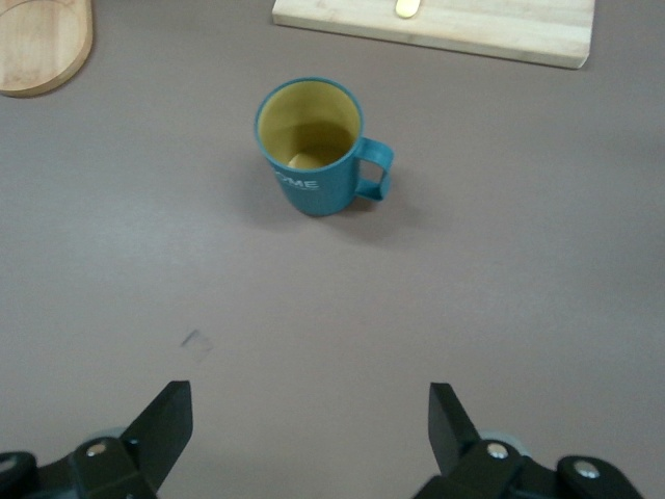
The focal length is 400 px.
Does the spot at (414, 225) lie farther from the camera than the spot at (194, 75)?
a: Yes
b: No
b: No
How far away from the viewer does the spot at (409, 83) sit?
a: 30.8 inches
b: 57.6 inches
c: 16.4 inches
c: 16.4 inches
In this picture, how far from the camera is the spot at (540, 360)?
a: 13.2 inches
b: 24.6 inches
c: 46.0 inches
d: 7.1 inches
a: 13.2 inches
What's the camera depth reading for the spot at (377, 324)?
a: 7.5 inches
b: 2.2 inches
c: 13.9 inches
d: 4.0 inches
c: 13.9 inches
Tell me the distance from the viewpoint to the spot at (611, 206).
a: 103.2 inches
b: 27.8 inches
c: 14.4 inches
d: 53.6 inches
c: 14.4 inches
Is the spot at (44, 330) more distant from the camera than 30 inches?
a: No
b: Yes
a: No
